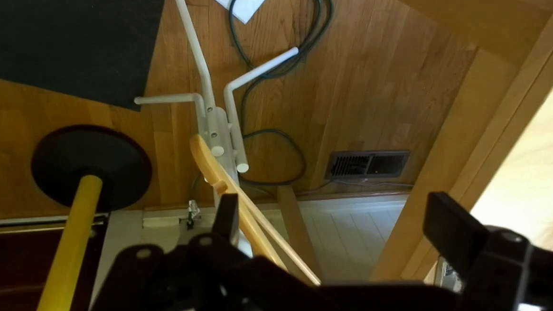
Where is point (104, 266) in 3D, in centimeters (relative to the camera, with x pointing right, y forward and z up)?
(-51.5, 102.7, -33.4)

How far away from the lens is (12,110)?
0.935 m

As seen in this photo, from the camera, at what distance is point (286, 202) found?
125.0 cm

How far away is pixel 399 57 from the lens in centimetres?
109.1

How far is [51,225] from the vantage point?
117.5 cm

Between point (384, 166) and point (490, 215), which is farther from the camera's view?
point (384, 166)

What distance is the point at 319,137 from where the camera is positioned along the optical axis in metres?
1.215

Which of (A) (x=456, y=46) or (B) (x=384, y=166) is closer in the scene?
(A) (x=456, y=46)

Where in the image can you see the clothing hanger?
(207, 161)

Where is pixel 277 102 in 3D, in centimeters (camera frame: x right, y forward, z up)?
(0.2, 109.4, 16.5)

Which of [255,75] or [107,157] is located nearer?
[255,75]

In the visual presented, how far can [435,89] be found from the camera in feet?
3.951

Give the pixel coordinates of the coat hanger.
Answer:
[221,127]

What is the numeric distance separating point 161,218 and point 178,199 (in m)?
0.088

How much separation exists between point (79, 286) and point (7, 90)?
0.566m

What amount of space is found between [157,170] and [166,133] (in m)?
0.151

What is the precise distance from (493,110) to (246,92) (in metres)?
0.773

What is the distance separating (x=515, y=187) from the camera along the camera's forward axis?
1.245ft

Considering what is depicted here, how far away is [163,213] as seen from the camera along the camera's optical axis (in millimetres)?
1220
